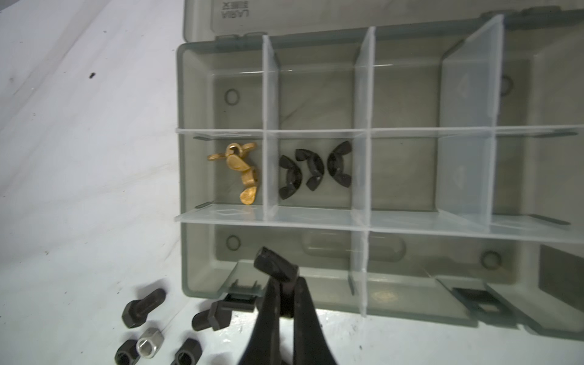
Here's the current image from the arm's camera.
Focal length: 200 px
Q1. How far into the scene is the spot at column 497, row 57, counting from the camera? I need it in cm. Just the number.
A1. 12.6

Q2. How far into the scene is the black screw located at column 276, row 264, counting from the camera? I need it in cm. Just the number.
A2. 8.9

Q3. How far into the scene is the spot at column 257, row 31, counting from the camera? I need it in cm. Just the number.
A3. 20.1

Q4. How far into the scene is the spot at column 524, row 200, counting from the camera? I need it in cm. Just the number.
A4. 17.5

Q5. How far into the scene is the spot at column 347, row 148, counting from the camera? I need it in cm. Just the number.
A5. 19.1

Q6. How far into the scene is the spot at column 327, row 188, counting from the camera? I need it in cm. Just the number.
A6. 20.0

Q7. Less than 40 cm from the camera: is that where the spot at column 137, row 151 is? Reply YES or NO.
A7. YES

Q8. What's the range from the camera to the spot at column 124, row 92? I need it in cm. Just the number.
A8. 22.6

